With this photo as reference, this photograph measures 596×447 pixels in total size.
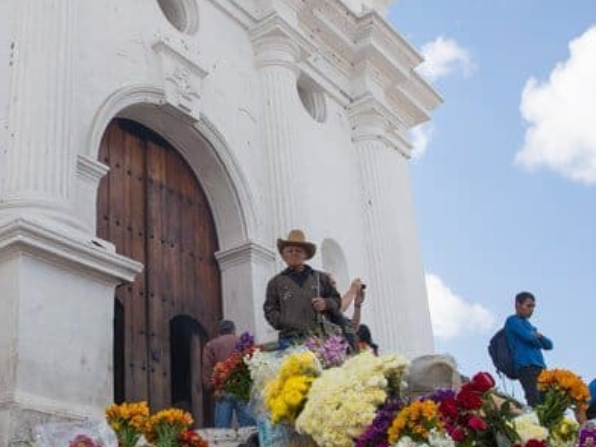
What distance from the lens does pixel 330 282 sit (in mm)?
7761

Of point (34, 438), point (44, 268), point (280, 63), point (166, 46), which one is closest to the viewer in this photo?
point (34, 438)

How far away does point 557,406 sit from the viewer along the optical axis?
4.79m

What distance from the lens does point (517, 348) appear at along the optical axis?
9.05 meters

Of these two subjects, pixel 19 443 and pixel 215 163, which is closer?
pixel 19 443

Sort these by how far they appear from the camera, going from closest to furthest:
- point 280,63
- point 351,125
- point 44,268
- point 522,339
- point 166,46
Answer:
point 44,268 < point 522,339 < point 166,46 < point 280,63 < point 351,125

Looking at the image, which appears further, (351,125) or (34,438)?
(351,125)

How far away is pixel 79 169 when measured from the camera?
8.91 m

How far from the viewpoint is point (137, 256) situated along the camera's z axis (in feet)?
33.3

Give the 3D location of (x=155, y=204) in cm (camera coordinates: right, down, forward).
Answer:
(-201, -27, 1080)

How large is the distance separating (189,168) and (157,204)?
3.52 feet

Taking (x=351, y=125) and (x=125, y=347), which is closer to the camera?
(x=125, y=347)

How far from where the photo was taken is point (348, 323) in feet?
25.4

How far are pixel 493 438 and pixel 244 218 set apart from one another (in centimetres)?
781

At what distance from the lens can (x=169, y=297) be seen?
10.4 meters

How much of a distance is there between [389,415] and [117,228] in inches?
237

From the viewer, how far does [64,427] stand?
4582mm

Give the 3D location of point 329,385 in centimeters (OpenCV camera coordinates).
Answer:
(21, 110, 522)

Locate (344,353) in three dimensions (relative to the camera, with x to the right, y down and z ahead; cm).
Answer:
(39, 110, 657)

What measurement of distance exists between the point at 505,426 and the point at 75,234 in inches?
195

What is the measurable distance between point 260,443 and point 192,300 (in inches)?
177

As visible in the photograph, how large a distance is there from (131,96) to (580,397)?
23.1ft

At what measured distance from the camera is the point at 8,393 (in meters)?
6.65
